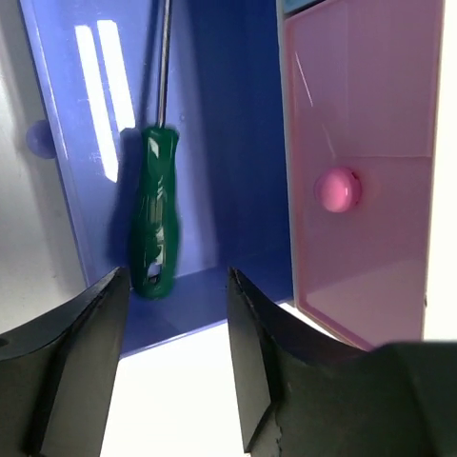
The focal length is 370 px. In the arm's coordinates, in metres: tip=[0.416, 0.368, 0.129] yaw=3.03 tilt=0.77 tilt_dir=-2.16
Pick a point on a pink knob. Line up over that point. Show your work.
Pink knob: pixel (337, 188)
Going straight down, the gripper lands at: (115, 226)
Offset right in the image ≈ 0.064 m
Offset up in the image ≈ 0.034 m
Image right, in the arm's axes = (cos(yaw), sin(yaw)) = (cos(3.03), sin(3.03)) = (-0.994, 0.111)
Image up, in the arm's axes = (-sin(yaw), cos(yaw)) = (-0.111, -0.994)
Move = offset right × image right + offset up × image up = 0.064 × (-0.994, 0.111) + 0.034 × (-0.111, -0.994) = (-0.067, -0.027) m
New position = tip + move = (0.416, 0.368) + (-0.067, -0.027) = (0.349, 0.341) m
Length of the move = √((-0.067)² + (-0.027)²) = 0.072 m
Lined up to begin with (within 0.02 m)? 0.072 ≥ 0.02, so no
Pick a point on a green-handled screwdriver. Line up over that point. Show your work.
Green-handled screwdriver: pixel (155, 228)
Going straight down, the gripper lands at: (115, 226)
Offset right in the image ≈ 0.017 m
Offset up in the image ≈ 0.004 m
Image right, in the arm's axes = (cos(yaw), sin(yaw)) = (cos(3.03), sin(3.03)) = (-0.994, 0.111)
Image up, in the arm's axes = (-sin(yaw), cos(yaw)) = (-0.111, -0.994)
Move = offset right × image right + offset up × image up = 0.017 × (-0.994, 0.111) + 0.004 × (-0.111, -0.994) = (-0.017, -0.002) m
New position = tip + move = (0.416, 0.368) + (-0.017, -0.002) = (0.399, 0.366) m
Length of the move = √((-0.017)² + (-0.002)²) = 0.017 m
Lined up to begin with (within 0.02 m)? 0.017 < 0.02, so yes
